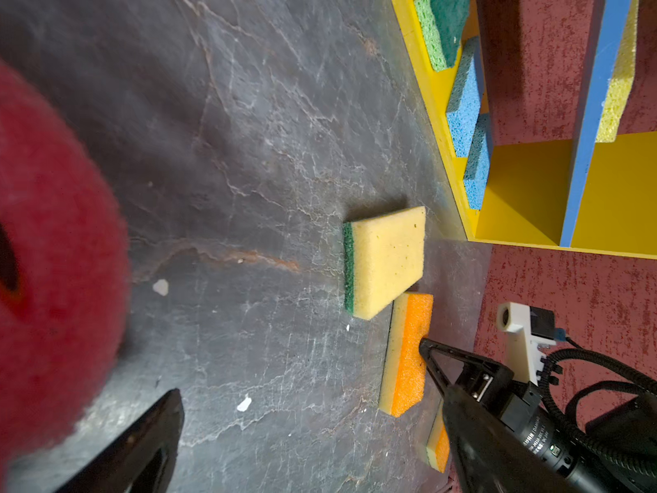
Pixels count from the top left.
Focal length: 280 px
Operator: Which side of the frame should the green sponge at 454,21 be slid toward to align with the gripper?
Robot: Left.
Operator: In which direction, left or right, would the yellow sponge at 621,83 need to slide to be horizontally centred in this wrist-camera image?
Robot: Left.
